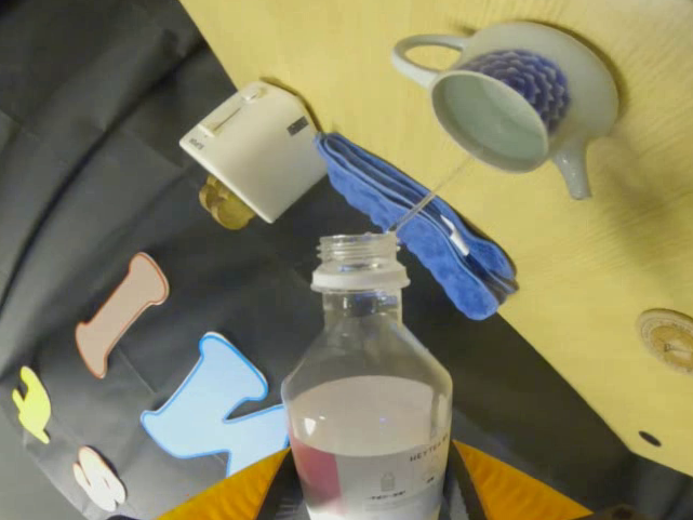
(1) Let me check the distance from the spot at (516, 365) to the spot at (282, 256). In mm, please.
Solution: 455mm.
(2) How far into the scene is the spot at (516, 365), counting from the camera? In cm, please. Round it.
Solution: 51cm.
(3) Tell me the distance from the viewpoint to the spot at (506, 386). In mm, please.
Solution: 503mm.
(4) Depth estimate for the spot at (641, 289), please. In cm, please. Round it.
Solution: 22cm.
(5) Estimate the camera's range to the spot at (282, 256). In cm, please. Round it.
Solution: 58cm.
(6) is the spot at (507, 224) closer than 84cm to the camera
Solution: Yes.
